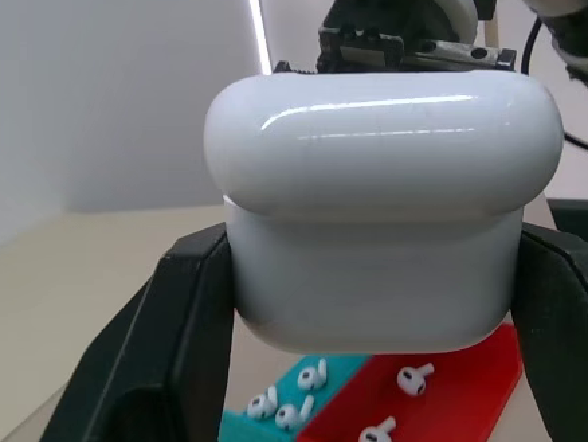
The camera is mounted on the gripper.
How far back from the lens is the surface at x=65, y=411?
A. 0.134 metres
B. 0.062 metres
B.
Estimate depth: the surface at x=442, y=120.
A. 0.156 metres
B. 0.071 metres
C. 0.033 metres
B.
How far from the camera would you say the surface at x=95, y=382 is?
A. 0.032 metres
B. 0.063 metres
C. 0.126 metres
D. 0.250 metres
B.
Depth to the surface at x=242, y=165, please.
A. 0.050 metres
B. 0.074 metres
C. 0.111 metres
B.
